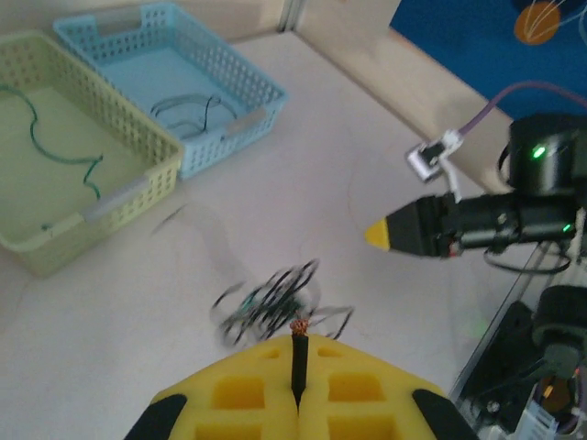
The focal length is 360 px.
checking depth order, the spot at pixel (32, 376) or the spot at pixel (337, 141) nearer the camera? spot at pixel (32, 376)
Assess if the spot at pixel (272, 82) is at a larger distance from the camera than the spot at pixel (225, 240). Yes
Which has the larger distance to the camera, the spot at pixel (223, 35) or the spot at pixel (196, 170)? spot at pixel (223, 35)
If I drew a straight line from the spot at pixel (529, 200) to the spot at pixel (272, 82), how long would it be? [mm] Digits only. 399
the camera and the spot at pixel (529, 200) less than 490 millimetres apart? Yes
